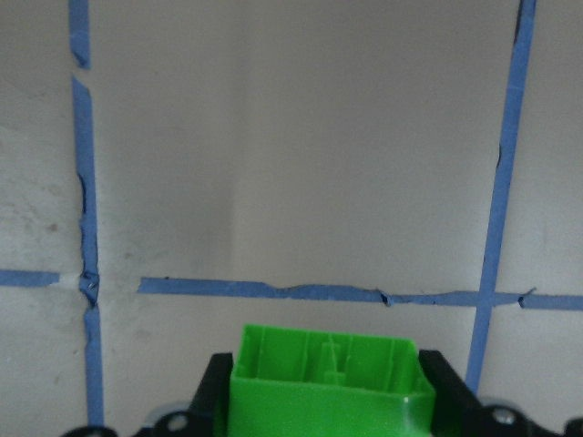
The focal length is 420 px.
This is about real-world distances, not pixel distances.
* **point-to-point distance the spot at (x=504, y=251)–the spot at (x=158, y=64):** 23 centimeters
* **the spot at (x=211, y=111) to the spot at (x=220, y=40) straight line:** 4 centimeters
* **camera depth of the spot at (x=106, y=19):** 22 centimeters
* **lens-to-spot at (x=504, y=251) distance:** 26 centimeters
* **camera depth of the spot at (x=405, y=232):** 25 centimeters
